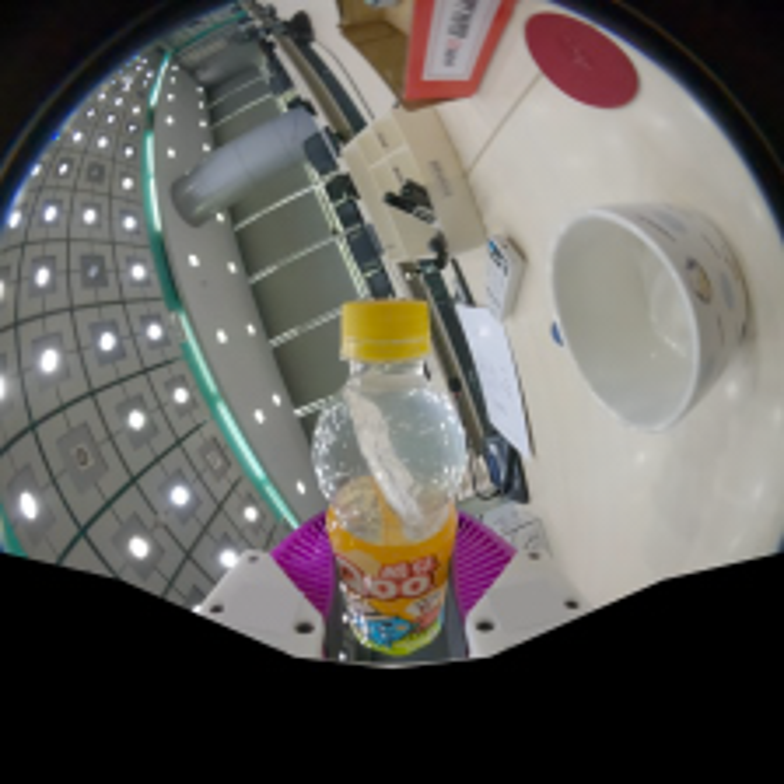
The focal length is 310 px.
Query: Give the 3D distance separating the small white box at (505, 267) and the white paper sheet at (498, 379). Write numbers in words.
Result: Thirty centimetres.
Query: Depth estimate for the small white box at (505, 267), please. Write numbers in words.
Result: Twenty-nine centimetres.
